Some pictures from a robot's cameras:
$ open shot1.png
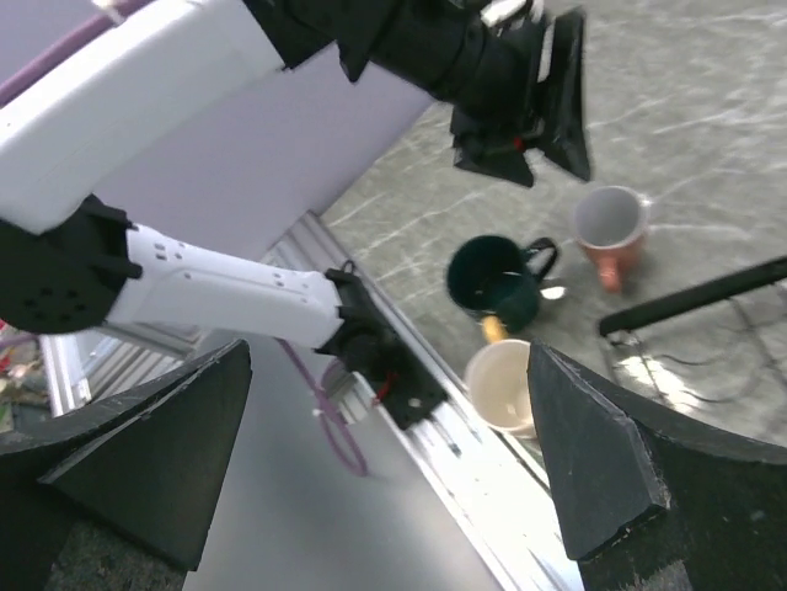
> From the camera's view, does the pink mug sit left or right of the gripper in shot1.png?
right
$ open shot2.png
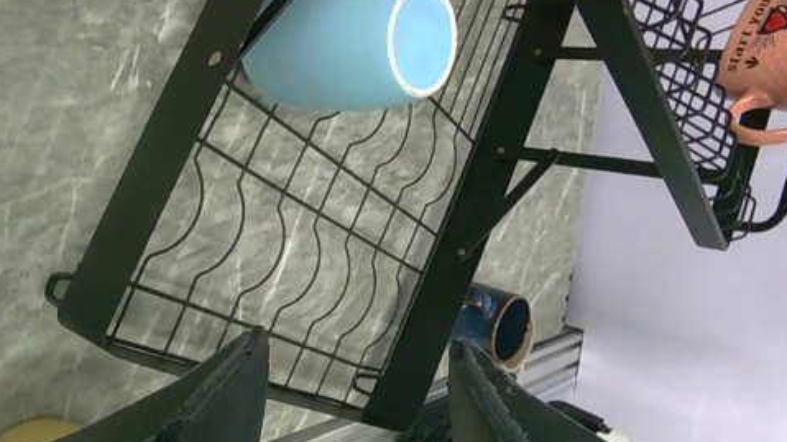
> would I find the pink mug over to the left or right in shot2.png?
right
